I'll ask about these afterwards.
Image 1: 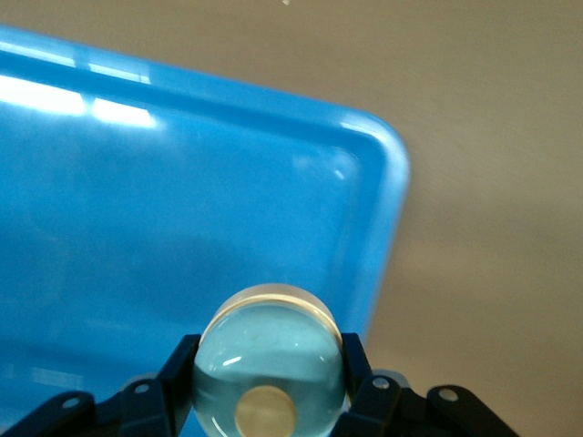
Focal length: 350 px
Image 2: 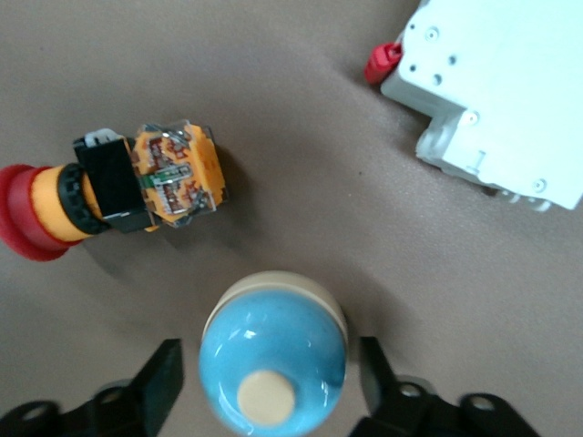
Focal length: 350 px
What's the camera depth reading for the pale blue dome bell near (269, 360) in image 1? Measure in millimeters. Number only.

119

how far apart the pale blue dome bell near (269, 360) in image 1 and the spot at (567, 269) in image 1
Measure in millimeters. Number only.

264

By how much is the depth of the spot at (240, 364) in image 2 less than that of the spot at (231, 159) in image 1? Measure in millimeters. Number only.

119

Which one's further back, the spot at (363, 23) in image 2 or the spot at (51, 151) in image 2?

spot at (51, 151) in image 2

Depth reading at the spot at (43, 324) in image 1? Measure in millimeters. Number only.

265

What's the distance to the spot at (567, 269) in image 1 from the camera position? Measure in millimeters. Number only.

268

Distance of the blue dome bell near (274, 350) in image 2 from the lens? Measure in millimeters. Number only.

124

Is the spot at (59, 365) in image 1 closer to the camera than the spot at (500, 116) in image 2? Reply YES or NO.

NO

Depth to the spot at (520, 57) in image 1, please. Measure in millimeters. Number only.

238

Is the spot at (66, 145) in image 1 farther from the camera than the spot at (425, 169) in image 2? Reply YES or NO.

YES

